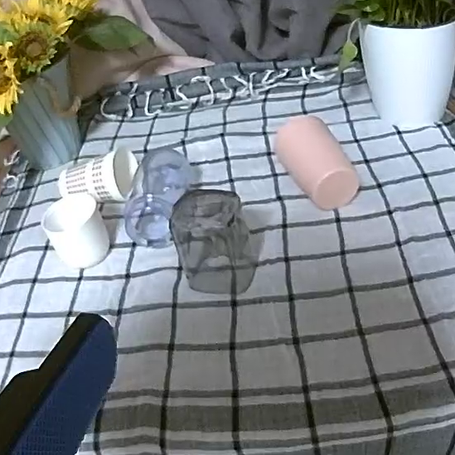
Input: If a flashlight at the white potted plant were aimed straight at the sunflower vase, which way across the photo would its beam point, right or left?
Output: left
Input: If the robot collected items in top-down order as shown in the photo, which of the sunflower vase or the white cup at (77, 235) would be collected later?
Output: the white cup
Input: If motion from the sunflower vase's position to the pink cup at (317, 162)'s position continued one more equal step, would it end up to the right or left of the pink cup at (317, 162)?
Output: right
Input: Is the white potted plant most distant from the left or right edge of the photo?
Output: left
Input: Which way, left or right, should you tell someone standing behind the camera and facing the same way to turn so the checked cloth at (334, 355) is straight ahead?
Output: right
